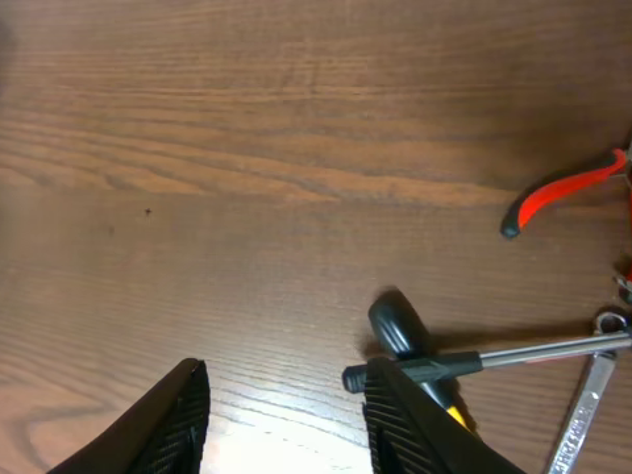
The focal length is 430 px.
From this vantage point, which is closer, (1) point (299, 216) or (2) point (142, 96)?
(1) point (299, 216)

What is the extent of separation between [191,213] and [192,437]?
0.274 m

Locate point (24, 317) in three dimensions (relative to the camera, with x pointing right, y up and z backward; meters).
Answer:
(-0.264, -0.074, -0.364)

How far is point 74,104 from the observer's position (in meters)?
0.380

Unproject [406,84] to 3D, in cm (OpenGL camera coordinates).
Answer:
(6.4, 11.0, -31.4)

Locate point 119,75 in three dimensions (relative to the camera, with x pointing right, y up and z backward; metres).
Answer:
(-0.179, 0.147, -0.372)

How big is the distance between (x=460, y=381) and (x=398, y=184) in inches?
5.35

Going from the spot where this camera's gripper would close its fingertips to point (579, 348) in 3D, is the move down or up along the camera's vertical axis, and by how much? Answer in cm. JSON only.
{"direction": "down", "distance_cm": 2.8}

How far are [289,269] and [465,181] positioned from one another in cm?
13.7

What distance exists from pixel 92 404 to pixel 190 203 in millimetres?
186

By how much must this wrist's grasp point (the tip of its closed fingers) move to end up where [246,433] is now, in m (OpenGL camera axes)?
(-0.042, -0.109, -0.214)

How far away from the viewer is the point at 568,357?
0.271 metres

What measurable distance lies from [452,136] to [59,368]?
1.203ft

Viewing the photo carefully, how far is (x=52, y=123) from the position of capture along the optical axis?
384mm

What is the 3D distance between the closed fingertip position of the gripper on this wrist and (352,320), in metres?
0.212

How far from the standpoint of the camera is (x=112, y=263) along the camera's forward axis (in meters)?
0.350

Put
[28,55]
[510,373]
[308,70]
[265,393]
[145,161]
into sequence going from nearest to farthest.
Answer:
[510,373] < [265,393] < [308,70] < [145,161] < [28,55]

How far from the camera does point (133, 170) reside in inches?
14.04

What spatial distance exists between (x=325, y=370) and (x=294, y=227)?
105mm

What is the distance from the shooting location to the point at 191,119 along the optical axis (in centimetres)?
35.0

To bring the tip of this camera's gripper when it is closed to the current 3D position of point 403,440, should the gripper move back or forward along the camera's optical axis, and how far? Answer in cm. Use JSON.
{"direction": "back", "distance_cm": 2.3}

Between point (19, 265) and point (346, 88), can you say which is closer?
point (346, 88)

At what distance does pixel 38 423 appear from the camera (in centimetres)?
34.7

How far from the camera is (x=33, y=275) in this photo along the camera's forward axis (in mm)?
367

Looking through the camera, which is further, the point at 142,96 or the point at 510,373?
the point at 142,96

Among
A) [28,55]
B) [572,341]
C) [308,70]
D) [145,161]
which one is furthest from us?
[28,55]

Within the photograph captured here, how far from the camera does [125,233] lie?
1.150 ft
